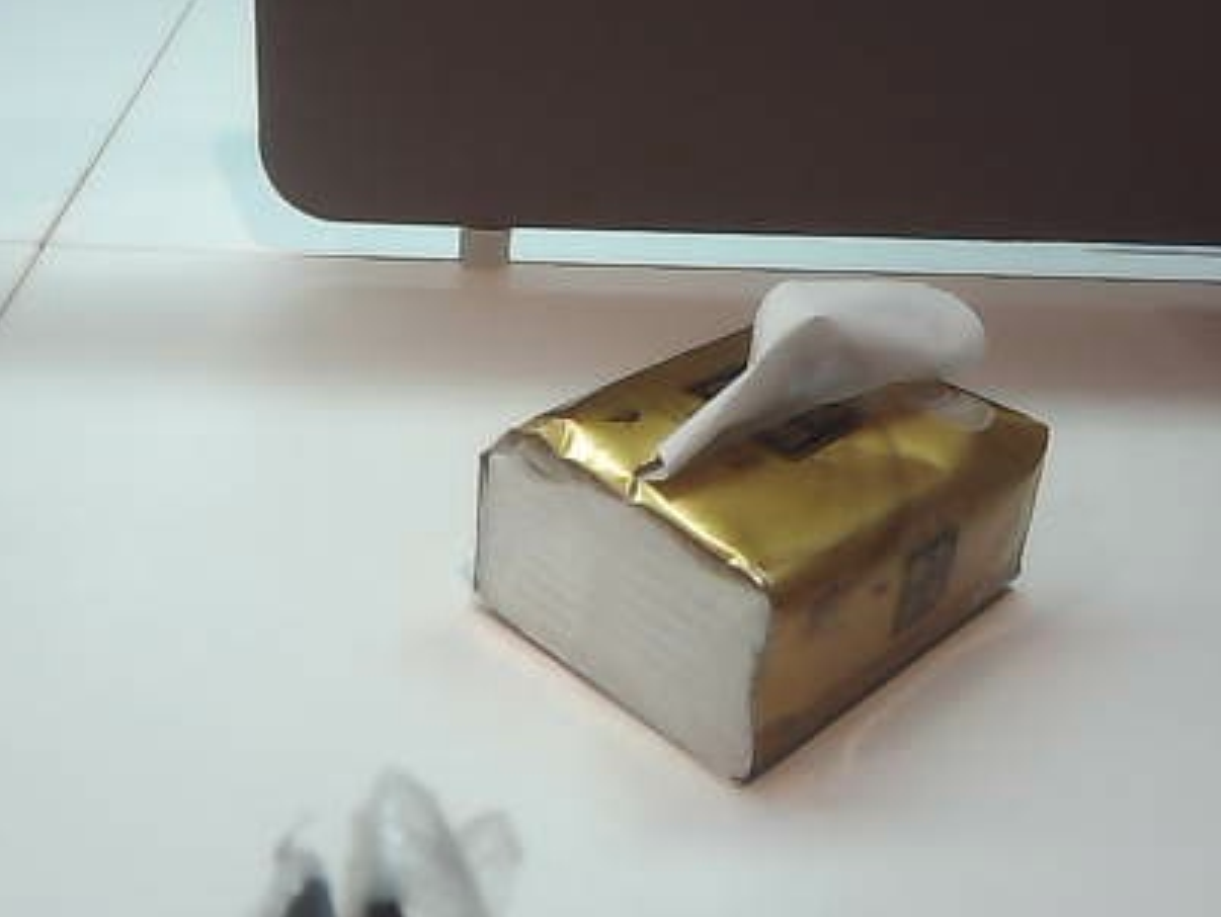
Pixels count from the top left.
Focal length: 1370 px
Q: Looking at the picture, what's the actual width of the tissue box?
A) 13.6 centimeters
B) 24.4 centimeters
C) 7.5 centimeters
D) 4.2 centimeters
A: A)
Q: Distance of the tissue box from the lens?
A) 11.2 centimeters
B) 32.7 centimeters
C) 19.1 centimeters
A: B)
